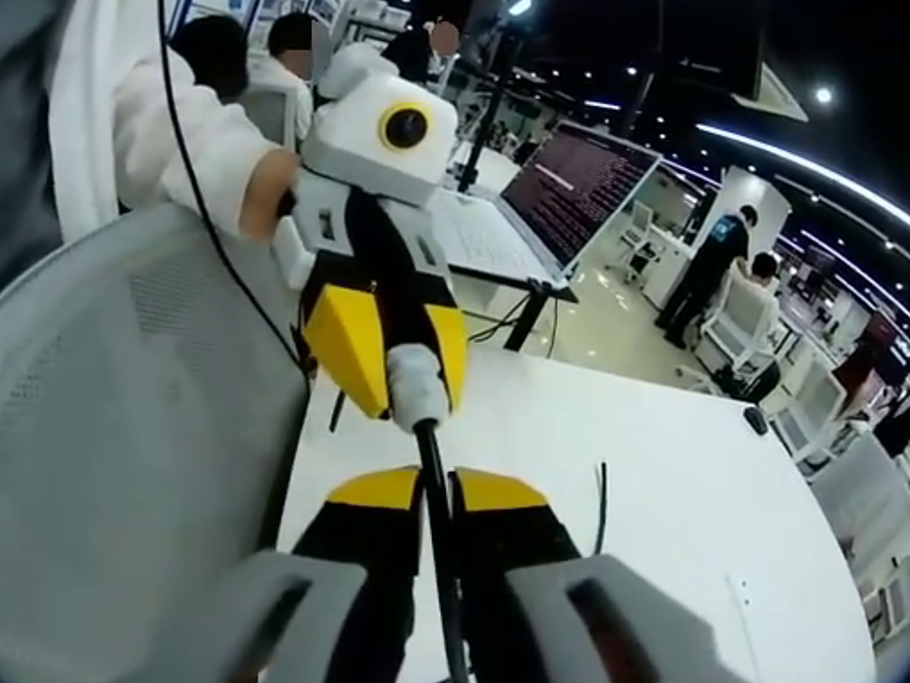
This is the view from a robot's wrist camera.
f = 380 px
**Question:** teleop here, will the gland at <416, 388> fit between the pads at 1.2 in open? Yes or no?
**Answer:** Yes

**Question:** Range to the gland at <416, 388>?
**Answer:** From where the picture was taken, the gland at <416, 388> is about 4.8 in away.

